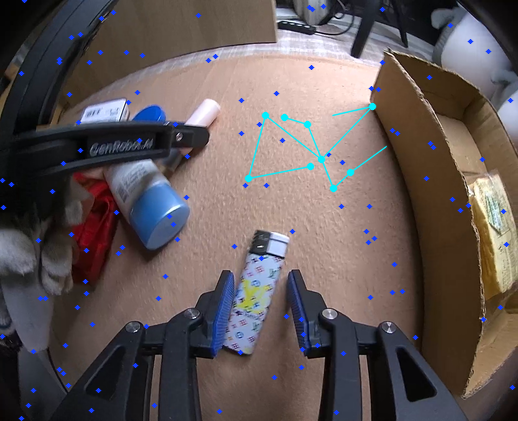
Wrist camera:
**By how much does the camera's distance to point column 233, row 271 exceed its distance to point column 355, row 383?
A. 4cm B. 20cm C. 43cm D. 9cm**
D. 9cm

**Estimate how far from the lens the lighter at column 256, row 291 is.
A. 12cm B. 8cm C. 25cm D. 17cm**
A. 12cm

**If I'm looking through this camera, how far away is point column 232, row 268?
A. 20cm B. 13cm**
B. 13cm

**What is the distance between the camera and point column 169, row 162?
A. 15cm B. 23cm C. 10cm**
A. 15cm

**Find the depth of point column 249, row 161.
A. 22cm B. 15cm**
B. 15cm

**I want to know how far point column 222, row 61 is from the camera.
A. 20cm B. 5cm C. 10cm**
A. 20cm

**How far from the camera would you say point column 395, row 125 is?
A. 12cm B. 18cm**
A. 12cm

